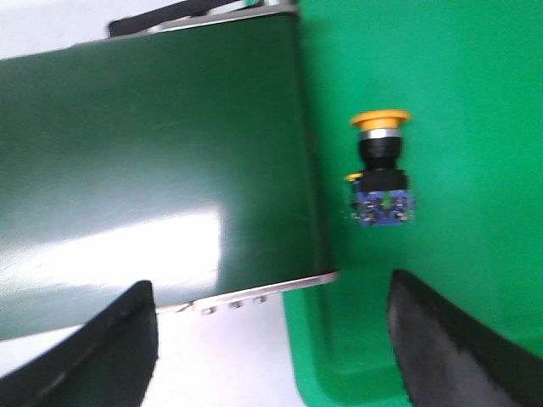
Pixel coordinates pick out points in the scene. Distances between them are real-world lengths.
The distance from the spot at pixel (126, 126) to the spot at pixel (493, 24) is 0.276 m.
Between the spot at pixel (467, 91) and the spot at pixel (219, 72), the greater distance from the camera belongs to the spot at pixel (467, 91).
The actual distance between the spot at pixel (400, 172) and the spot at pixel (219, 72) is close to 0.133 m.
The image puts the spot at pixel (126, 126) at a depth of 0.232 m.
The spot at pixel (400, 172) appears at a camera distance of 0.275 m.
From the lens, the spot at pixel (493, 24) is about 0.316 m away.
